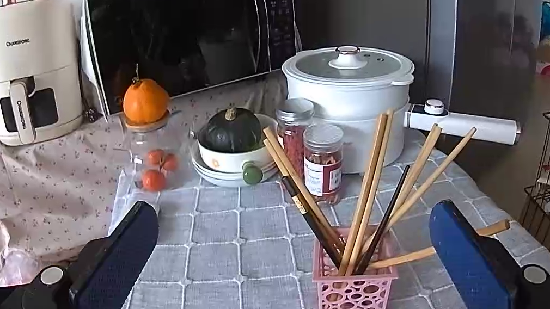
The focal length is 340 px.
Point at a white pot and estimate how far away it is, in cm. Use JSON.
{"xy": [351, 84], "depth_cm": 50.6}
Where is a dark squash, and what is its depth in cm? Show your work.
Position in the image: (233, 128)
Endpoints: (231, 107), (231, 152)
Apparent size = 152 − 107 = 45 px
True size ≈ 7.8 cm
Distance = focal length × true size ÷ apparent size = 340 × 7.8 ÷ 45 = 58.9 cm
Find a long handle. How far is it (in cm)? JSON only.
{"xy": [18, 89], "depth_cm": 45.8}
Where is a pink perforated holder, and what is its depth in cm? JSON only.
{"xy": [351, 303], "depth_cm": 29.0}
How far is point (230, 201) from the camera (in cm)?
53.8
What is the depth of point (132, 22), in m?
0.562
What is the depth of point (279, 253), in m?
0.431
